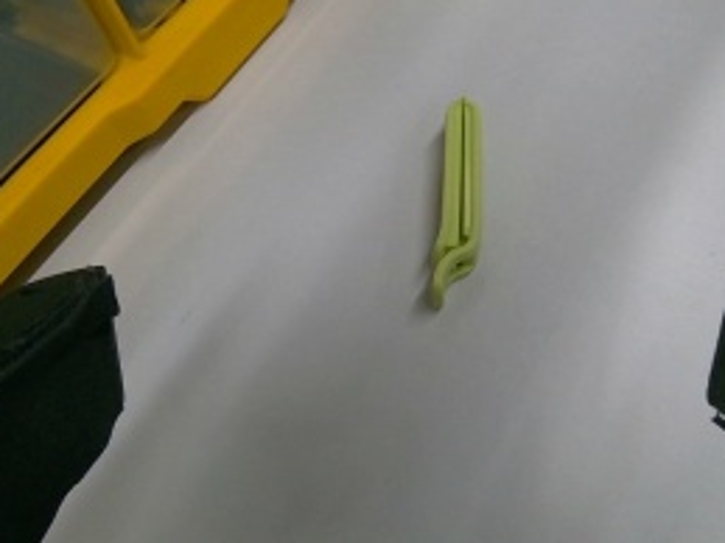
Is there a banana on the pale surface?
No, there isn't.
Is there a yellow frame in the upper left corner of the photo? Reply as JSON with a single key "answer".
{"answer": "yes"}
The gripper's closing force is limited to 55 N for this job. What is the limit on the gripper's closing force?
55 N
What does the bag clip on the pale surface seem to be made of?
Plastic
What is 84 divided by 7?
12
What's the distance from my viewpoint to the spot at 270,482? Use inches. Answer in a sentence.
It's 5.7 inches away.
